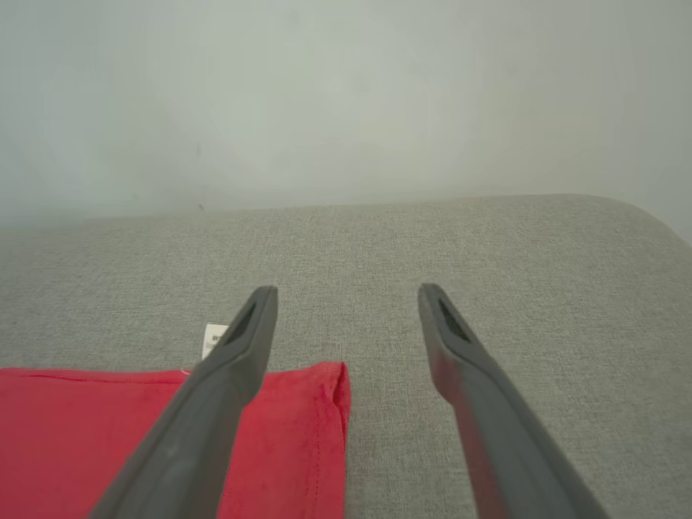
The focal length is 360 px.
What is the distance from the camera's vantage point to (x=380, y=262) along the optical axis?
274 mm

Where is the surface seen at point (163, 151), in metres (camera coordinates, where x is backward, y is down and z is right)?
(-0.469, -0.142, -0.240)

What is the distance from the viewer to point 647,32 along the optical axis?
0.369 m

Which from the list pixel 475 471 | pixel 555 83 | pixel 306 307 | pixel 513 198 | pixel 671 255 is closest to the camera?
pixel 475 471

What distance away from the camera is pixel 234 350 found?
83 millimetres

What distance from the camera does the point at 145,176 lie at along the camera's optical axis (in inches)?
19.39

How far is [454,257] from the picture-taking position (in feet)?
0.906

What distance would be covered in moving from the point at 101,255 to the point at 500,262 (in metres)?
0.327

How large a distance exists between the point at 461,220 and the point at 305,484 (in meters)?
0.245

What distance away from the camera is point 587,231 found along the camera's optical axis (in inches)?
11.93

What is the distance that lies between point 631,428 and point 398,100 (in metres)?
0.387

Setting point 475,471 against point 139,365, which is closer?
point 475,471

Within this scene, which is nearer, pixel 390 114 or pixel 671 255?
pixel 671 255

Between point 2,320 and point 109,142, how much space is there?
0.974 feet

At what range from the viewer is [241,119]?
442 millimetres

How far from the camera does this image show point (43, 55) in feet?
1.285

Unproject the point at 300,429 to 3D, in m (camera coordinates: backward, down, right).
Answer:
(-0.176, 0.084, -0.023)
